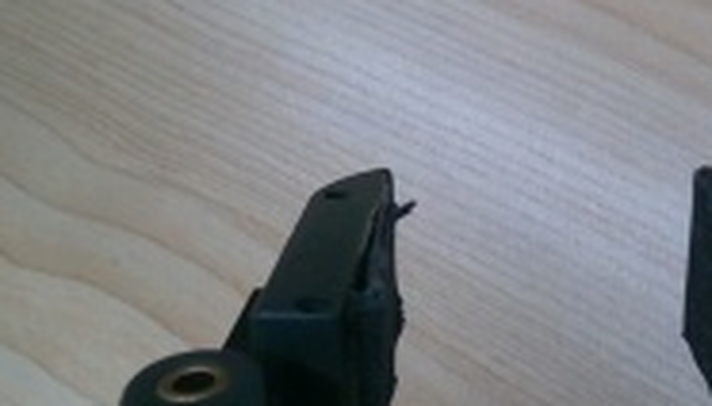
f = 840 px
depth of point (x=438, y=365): 15.8 centimeters
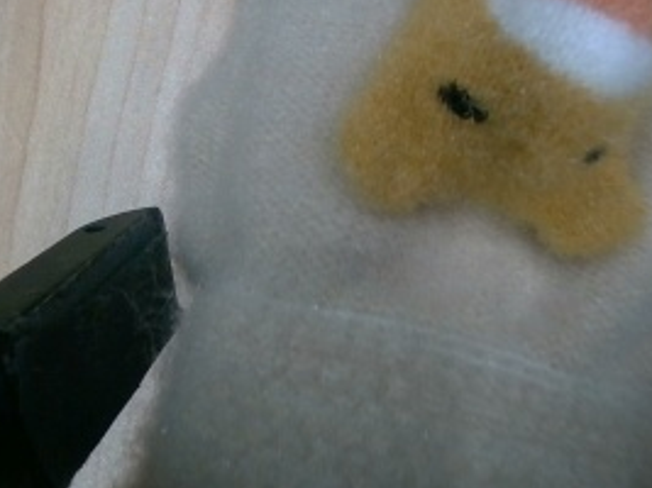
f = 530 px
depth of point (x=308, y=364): 6.3 centimeters
